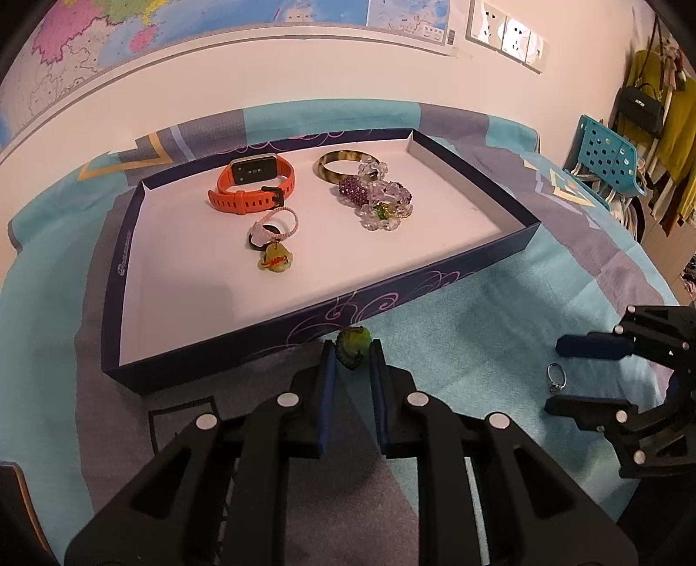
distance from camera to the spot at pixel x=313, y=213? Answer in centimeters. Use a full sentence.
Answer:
From the viewpoint of this photo, the spot at pixel x=313, y=213 is 19.8 centimeters away.
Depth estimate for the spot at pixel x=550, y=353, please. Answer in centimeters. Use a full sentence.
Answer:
The spot at pixel x=550, y=353 appears at a camera distance of 13.6 centimeters.
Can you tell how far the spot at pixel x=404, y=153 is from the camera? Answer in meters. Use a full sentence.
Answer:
The spot at pixel x=404, y=153 appears at a camera distance of 0.290 meters.
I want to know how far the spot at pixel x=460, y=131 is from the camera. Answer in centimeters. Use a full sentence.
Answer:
The range from the camera to the spot at pixel x=460, y=131 is 38.7 centimeters.
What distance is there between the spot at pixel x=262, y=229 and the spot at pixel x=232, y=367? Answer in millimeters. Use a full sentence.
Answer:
The segment joining the spot at pixel x=262, y=229 and the spot at pixel x=232, y=367 has a length of 89 millimeters.
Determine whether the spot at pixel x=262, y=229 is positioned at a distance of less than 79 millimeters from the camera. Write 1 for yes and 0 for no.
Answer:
0
